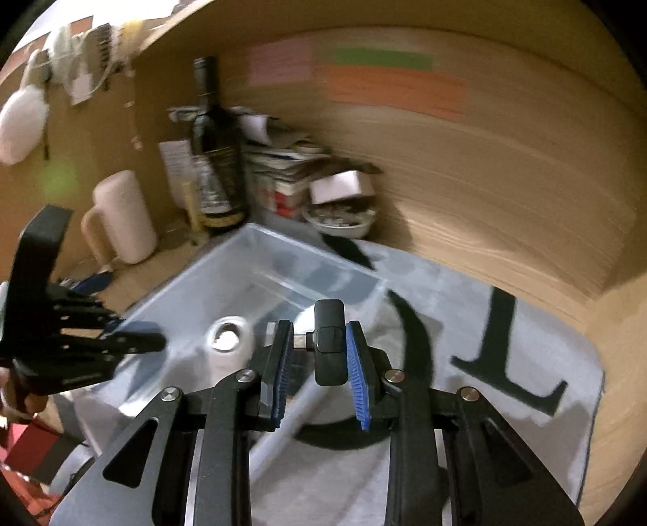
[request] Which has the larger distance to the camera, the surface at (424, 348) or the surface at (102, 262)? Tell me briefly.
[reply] Probably the surface at (102, 262).
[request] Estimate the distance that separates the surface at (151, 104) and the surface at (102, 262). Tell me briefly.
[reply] Looks like 28.9 cm.
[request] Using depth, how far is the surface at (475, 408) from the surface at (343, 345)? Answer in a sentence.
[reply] It's about 7.0 cm.
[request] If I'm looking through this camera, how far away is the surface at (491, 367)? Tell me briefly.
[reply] Estimated at 20.6 cm.
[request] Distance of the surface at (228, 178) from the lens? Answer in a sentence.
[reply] I'd say 30.0 cm.
